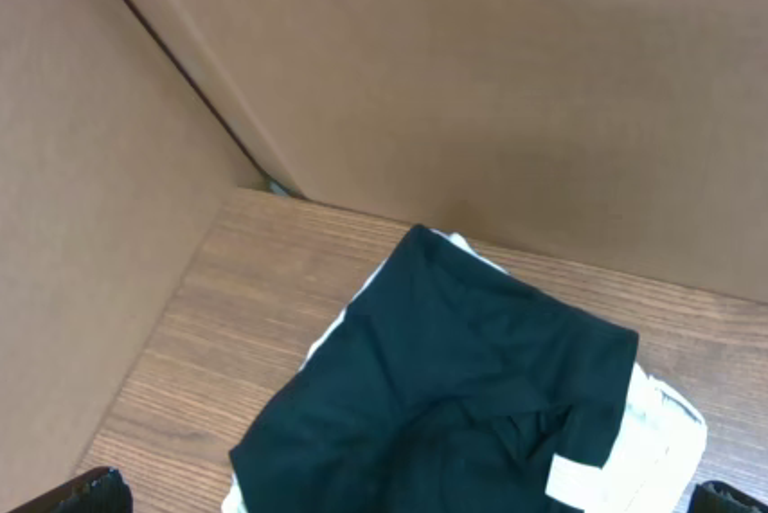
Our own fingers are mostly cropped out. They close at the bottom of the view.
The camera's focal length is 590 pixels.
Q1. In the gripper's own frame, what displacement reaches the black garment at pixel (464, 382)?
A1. Right: 3.5 centimetres, down: 15.3 centimetres, forward: 25.5 centimetres.

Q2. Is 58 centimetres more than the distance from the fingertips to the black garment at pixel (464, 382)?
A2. Yes.

